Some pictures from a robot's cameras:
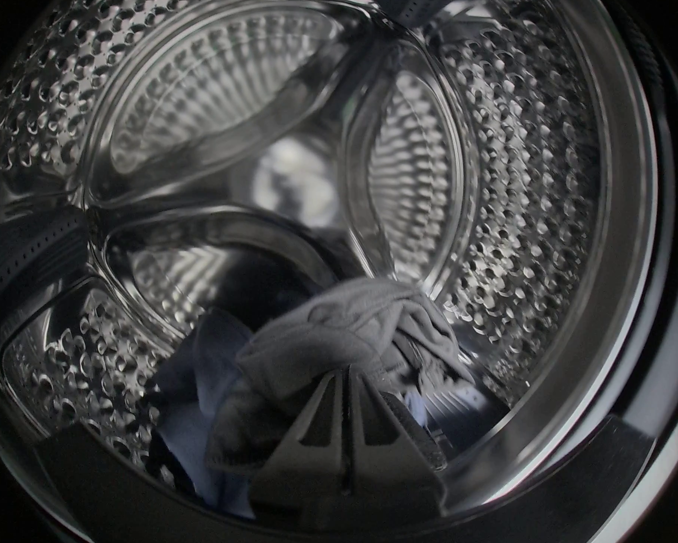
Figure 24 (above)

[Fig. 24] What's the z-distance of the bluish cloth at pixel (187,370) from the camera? roughly 119 mm
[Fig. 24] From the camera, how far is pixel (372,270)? roughly 227 mm
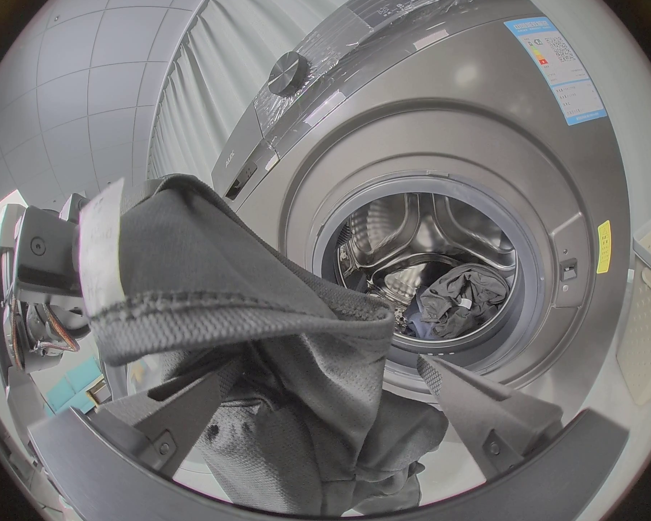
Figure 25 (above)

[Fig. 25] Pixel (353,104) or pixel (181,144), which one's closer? pixel (353,104)
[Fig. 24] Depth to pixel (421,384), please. roughly 113 mm
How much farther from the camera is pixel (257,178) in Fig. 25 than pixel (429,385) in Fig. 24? 166 mm
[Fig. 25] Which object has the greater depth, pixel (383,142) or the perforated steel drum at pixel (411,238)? the perforated steel drum at pixel (411,238)
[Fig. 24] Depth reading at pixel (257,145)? roughly 149 mm
